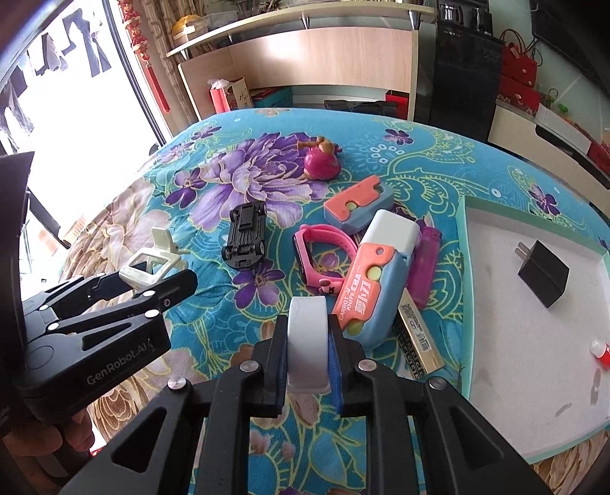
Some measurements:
The camera is separated from the surface at (312, 68) by 106.3 centimetres.
Along the camera's viewing axis, the surface at (282, 426) is 12.8 centimetres out.
A straight line from the surface at (449, 121) to the surface at (282, 426) would be 133.1 centimetres long.
